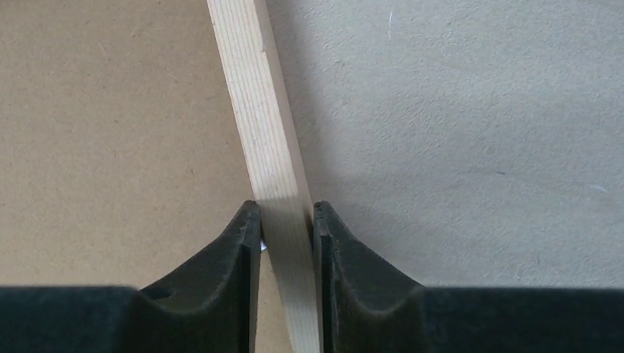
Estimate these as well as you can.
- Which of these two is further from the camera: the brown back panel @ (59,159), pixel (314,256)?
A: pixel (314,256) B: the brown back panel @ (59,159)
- B: the brown back panel @ (59,159)
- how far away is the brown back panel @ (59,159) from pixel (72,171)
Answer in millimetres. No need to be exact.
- 7 mm
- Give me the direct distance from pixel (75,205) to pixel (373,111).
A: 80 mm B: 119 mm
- B: 119 mm
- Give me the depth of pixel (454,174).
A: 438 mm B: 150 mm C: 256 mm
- B: 150 mm
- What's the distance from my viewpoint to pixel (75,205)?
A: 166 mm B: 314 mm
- A: 166 mm
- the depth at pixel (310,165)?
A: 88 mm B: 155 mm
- B: 155 mm
